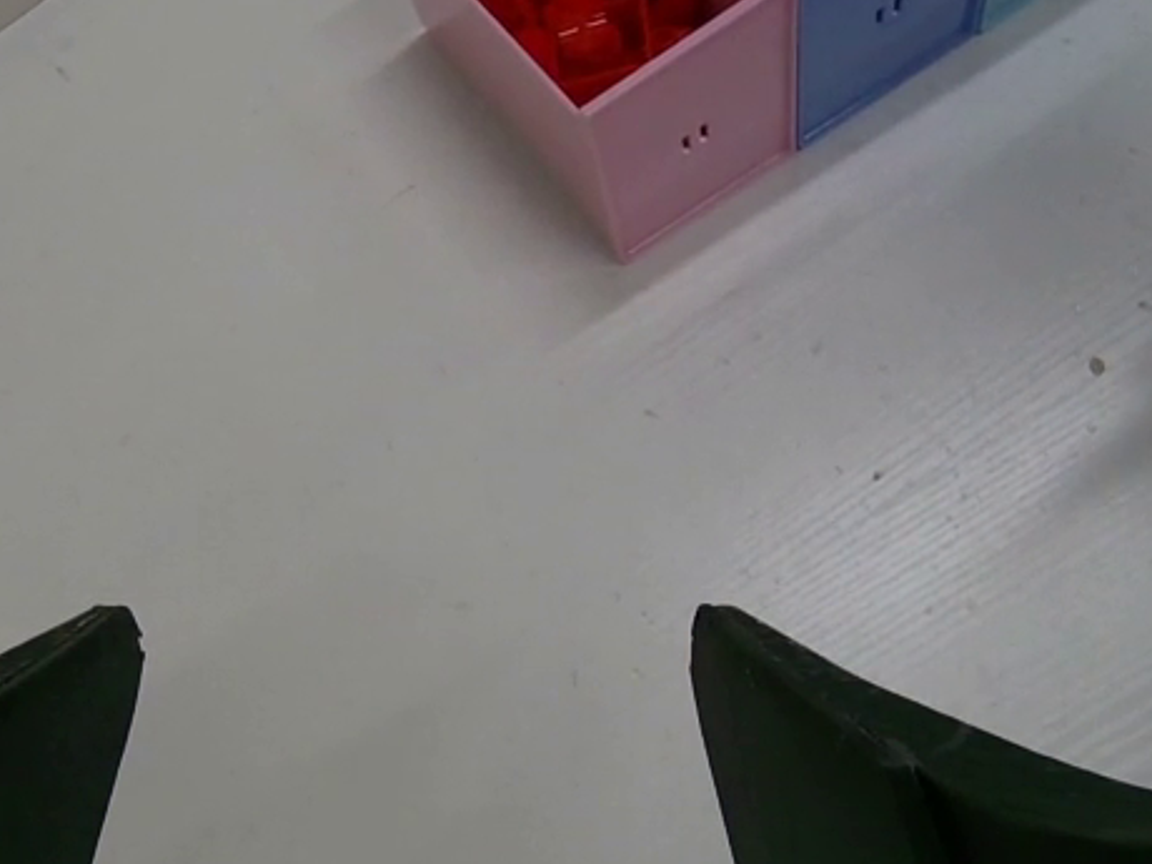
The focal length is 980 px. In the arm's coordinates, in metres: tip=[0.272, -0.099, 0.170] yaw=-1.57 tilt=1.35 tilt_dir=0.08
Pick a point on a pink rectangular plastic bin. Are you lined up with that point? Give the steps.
Pink rectangular plastic bin: pixel (702, 118)
Where the gripper would land if lowered straight down: (601, 801)
Gap right in the image: about 0.057 m
Gap up in the image: about 0.202 m
Image right, in the arm's axes = (cos(yaw), sin(yaw)) = (cos(-1.57), sin(-1.57)) = (0.001, -1.000)
Image up, in the arm's axes = (-sin(yaw), cos(yaw)) = (1.000, 0.001)
Move = gap right * image right + gap up * image up = 0.057 * (0.001, -1.000) + 0.202 * (1.000, 0.001) = (0.202, -0.057) m
New position = tip + move = (0.272, -0.099) + (0.202, -0.057) = (0.474, -0.156) m
Length of the move = sqrt(0.202^2 + (-0.057)^2) = 0.210 m
Lined up (within 0.02 m)? 0.210 >= 0.02, so no
